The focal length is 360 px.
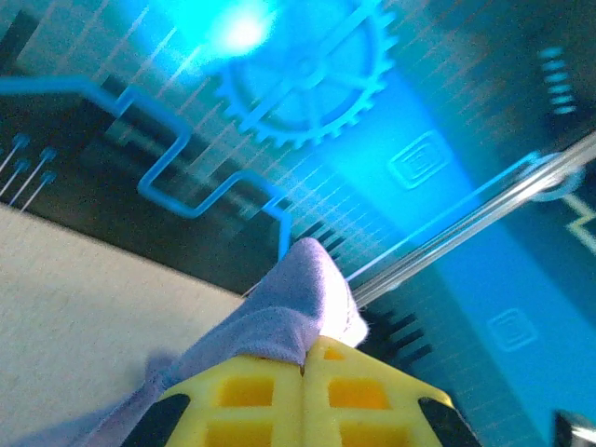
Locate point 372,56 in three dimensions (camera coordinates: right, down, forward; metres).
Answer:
(0.116, -0.261, 0.565)

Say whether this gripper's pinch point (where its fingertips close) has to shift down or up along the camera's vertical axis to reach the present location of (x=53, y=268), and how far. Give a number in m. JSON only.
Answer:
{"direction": "down", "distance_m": 0.039}

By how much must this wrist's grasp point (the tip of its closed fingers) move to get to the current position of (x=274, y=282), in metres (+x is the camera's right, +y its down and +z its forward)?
(-0.009, -0.016, 0.021)

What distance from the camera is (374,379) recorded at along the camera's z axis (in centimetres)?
7.0

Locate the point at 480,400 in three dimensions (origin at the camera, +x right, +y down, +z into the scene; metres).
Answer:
(0.384, 0.373, 0.752)

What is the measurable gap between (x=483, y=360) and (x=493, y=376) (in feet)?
0.115

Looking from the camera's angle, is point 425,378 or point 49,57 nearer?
point 49,57

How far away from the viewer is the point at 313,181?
2.348ft

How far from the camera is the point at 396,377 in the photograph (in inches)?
2.73

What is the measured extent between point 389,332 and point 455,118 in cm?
55.4

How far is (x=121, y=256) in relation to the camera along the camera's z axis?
2.287 feet

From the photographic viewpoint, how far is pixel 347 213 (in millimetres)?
805

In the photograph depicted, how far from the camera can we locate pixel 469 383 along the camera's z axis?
30.69 inches

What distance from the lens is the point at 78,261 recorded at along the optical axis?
61.8 centimetres

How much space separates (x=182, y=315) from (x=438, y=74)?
65.4cm

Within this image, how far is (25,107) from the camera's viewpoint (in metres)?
0.489

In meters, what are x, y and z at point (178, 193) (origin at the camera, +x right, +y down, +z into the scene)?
(-0.216, -0.054, 0.653)

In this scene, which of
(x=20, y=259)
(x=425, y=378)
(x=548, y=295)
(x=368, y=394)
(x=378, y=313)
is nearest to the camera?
(x=368, y=394)

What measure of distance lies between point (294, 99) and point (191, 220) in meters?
0.305

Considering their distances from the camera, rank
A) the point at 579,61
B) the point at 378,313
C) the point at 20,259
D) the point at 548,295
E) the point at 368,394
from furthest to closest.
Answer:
the point at 378,313 > the point at 548,295 > the point at 579,61 > the point at 20,259 > the point at 368,394

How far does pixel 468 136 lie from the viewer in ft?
2.392

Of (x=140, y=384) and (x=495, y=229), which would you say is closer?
(x=140, y=384)

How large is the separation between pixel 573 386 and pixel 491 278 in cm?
25.2

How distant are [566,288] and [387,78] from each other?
566mm

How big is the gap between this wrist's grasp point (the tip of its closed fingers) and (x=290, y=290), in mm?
21

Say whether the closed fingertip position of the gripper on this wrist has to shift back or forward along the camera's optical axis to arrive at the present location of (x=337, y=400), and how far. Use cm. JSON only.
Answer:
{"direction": "back", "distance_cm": 2.2}

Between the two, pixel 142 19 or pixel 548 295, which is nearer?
pixel 142 19
